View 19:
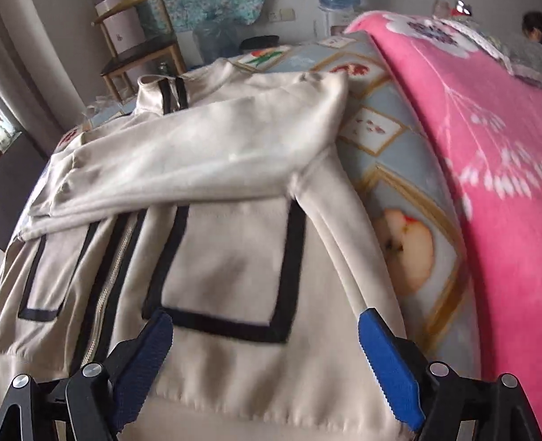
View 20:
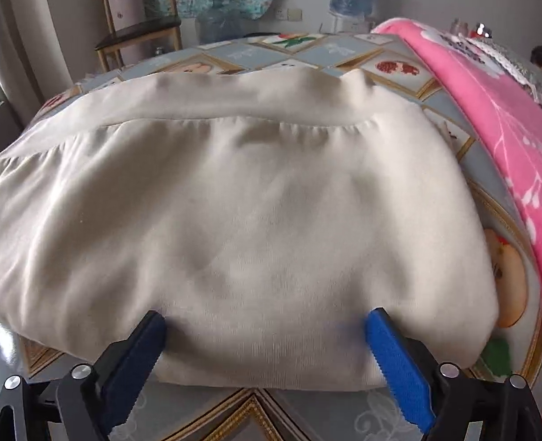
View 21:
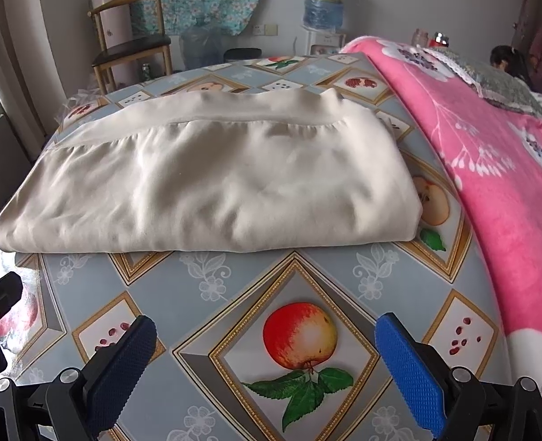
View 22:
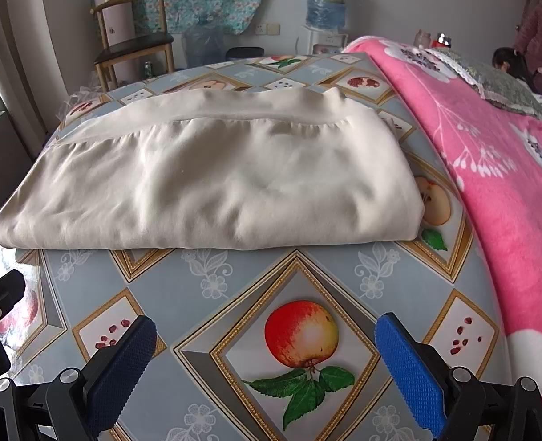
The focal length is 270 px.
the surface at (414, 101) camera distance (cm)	39
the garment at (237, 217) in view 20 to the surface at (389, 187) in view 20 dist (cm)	9
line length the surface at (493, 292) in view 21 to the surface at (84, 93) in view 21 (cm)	171
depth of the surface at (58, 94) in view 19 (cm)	105
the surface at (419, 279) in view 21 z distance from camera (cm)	19
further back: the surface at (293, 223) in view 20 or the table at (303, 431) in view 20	surface at (293, 223) in view 20
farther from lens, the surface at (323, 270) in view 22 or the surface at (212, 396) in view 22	surface at (323, 270) in view 22
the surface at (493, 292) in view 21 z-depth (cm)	18
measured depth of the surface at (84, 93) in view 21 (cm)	111
